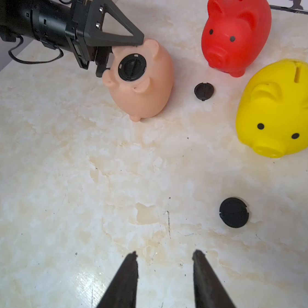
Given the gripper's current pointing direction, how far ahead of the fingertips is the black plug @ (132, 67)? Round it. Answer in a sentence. The forward distance from the fingertips along the tool axis to the black plug @ (132, 67) is 24 cm.
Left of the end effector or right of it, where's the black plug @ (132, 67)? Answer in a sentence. Compared with the jaws, the black plug @ (132, 67) is off to the left.
